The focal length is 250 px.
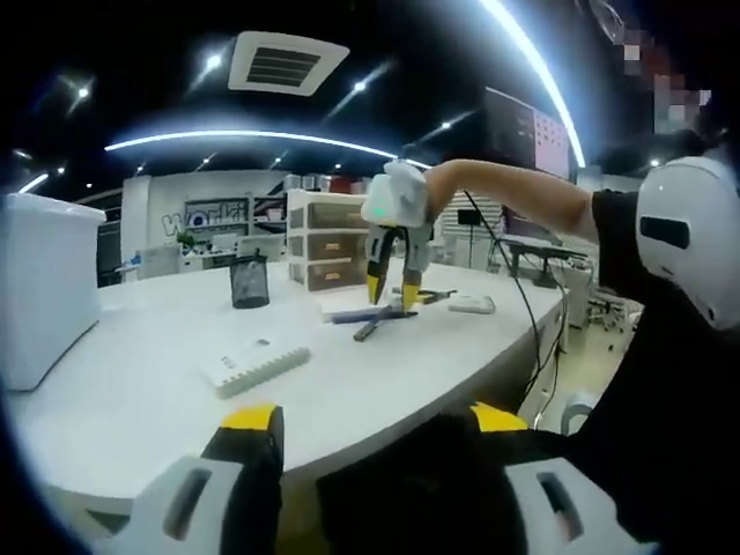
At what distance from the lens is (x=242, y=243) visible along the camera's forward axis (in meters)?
1.861

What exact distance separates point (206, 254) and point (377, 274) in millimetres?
2806

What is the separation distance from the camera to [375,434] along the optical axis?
0.153 m

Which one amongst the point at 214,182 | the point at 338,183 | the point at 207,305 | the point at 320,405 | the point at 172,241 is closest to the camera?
the point at 320,405

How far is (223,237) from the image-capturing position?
313.8 cm

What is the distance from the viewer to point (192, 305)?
0.428 meters

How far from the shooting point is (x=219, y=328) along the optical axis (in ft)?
1.061

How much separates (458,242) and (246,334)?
5.305 m

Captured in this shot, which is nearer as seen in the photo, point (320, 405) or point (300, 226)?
point (320, 405)

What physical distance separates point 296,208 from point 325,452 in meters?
0.542

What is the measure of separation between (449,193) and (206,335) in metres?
0.407

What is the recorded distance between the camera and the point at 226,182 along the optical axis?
164.76 inches

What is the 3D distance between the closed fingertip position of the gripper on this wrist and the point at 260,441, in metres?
0.068

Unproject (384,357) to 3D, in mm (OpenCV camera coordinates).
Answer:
(10, 73, 268)

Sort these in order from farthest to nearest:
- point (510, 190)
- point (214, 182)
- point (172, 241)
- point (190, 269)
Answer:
point (214, 182) → point (172, 241) → point (190, 269) → point (510, 190)

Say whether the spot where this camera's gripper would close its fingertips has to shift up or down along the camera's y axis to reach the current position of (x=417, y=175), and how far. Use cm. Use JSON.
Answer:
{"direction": "up", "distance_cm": 17.8}

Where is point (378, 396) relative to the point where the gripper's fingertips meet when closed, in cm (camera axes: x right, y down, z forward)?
(0.6, 3.9, 7.4)

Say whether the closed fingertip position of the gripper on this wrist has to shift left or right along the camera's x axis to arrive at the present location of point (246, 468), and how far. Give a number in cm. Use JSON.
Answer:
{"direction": "left", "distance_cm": 3.7}

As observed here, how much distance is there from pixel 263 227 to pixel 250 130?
7.343 feet

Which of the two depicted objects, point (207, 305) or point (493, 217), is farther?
point (493, 217)

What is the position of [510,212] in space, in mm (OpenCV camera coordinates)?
(606, -362, 931)

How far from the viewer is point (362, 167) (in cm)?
533.7

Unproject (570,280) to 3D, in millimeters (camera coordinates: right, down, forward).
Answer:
(2037, -131, 1943)

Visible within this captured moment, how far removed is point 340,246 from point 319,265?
0.214ft

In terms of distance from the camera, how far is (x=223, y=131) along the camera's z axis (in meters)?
2.438

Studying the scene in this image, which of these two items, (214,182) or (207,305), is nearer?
(207,305)

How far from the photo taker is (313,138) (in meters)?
3.368
